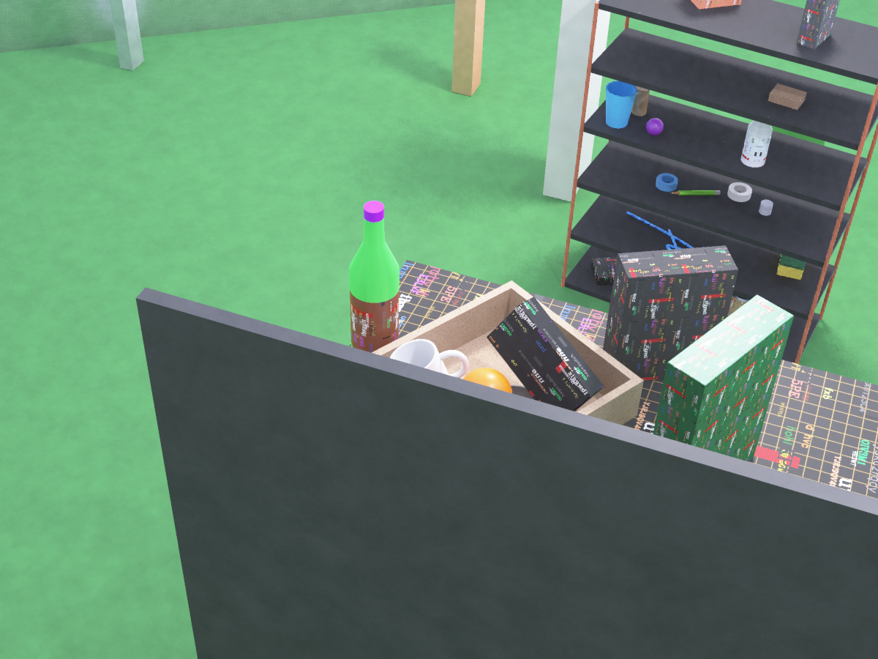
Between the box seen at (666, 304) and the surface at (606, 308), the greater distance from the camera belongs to the surface at (606, 308).
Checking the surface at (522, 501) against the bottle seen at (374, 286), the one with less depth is the surface at (522, 501).
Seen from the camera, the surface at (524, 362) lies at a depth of 1.90 metres.
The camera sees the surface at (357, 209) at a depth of 3.51 metres.
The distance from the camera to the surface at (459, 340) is 2.04 metres.
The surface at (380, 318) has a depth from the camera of 1.92 metres.
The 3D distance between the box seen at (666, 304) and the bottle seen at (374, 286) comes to 0.44 metres.
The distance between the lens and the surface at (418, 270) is 2.20 metres.
